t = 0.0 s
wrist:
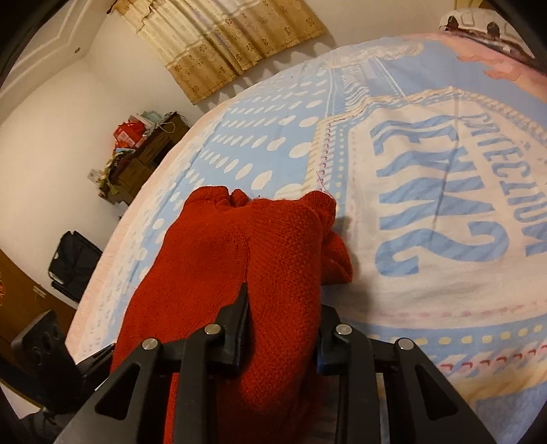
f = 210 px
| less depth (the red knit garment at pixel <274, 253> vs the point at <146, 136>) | The red knit garment at pixel <274, 253> |
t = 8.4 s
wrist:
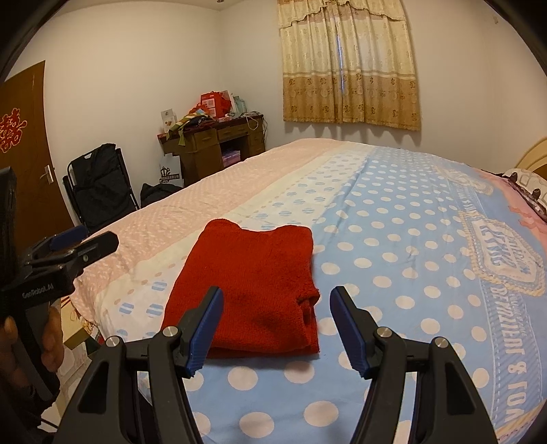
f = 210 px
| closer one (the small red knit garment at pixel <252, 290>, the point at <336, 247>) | The small red knit garment at pixel <252, 290> |
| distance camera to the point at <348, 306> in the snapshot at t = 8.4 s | 3.6 in |
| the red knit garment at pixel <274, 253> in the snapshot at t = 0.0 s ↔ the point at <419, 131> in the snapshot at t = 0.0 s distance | 7.1 in |
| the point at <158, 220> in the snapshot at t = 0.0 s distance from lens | 15.0 in |
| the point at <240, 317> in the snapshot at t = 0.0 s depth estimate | 3.4 in |
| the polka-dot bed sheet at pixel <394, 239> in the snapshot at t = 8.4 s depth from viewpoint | 14.8 in |
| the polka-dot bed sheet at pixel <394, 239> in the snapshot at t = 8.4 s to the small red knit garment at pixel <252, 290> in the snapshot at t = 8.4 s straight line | 12.1 in |
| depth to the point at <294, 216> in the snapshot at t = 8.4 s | 19.3 in |
